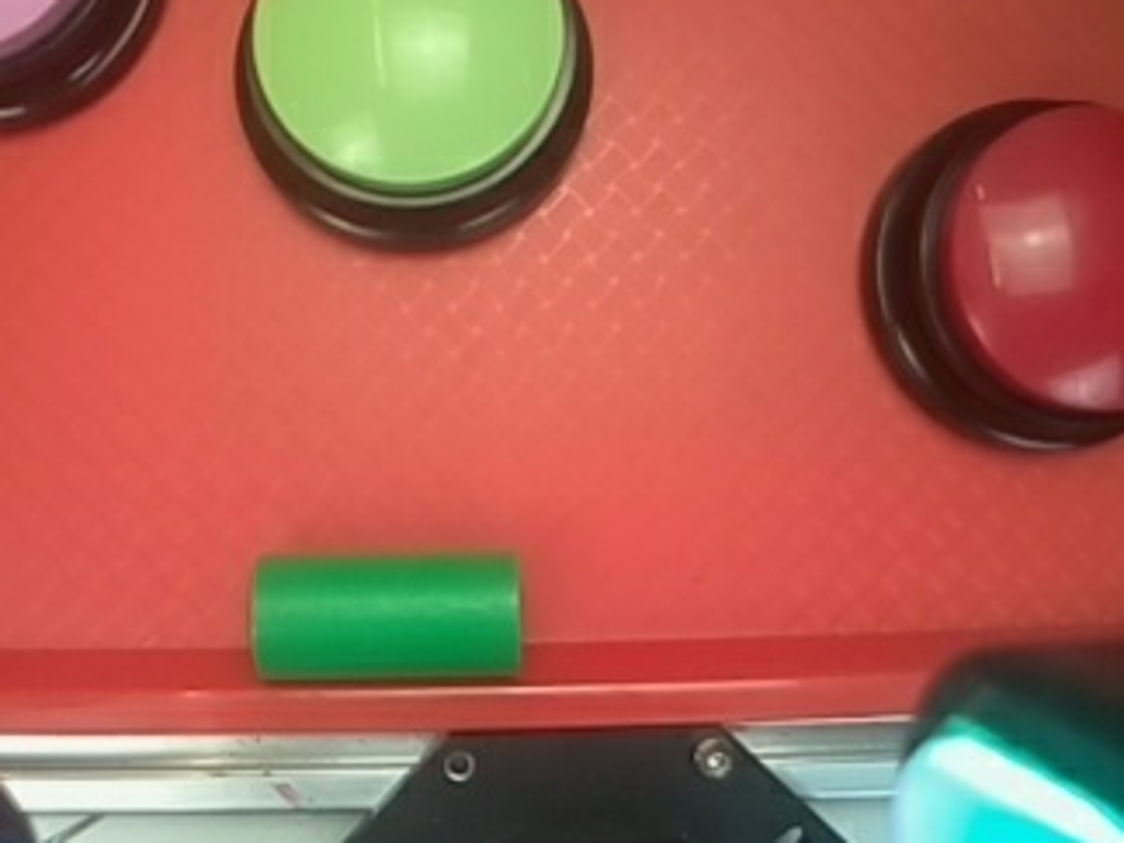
Before I do anything, I need to know how wide the green cylinder seen at [386, 612] is. Tell me briefly.
Edge to edge, the green cylinder seen at [386, 612] spans 1in.
Tell me the distance from the viewpoint to the red button seen at [1080, 261]. Tell me briefly.
The red button seen at [1080, 261] has a depth from the camera of 10in.
